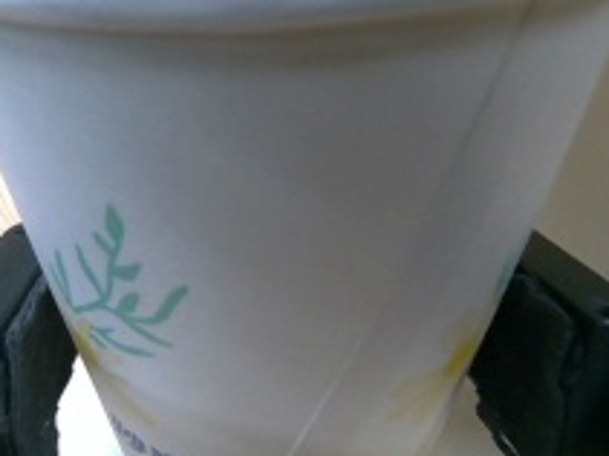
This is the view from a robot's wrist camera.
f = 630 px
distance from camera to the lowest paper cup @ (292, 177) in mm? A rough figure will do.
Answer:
Approximately 48 mm.
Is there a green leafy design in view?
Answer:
Yes, there is a green leafy sprig printed towards the left.
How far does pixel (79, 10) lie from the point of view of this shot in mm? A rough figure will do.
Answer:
38 mm from the camera.
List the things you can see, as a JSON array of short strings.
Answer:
["white paper cup with a printed plant design", "two black gripper fingers"]
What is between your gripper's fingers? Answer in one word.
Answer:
Cup
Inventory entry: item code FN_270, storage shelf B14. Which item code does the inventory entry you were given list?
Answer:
The item code listed is FN_270.
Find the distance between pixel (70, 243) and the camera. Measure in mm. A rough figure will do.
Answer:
Roughly 57 mm from the viewpoint.
